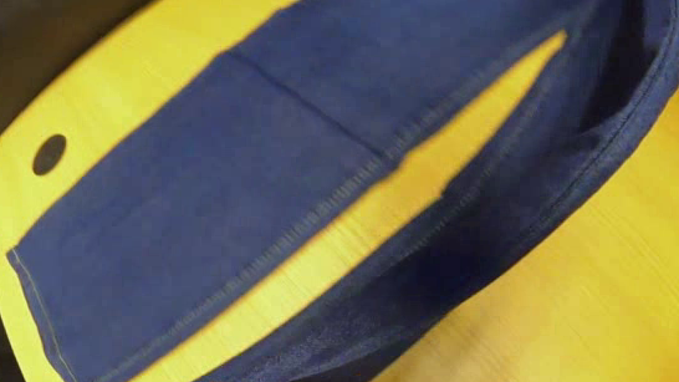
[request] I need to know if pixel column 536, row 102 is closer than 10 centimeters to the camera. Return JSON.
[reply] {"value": false}
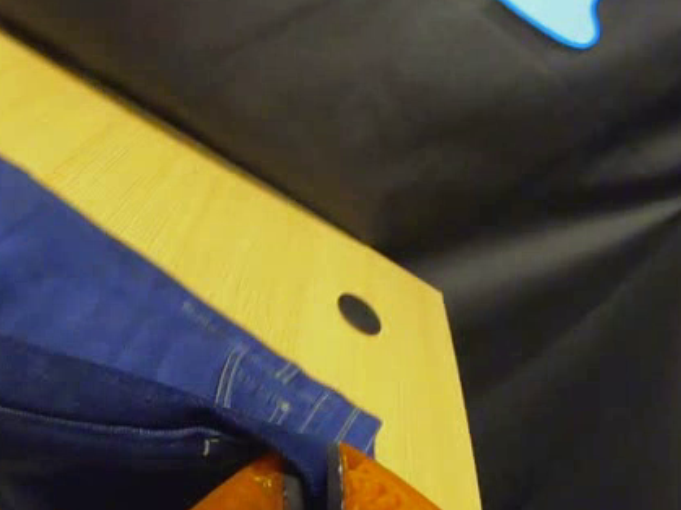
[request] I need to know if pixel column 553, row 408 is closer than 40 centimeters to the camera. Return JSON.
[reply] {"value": false}
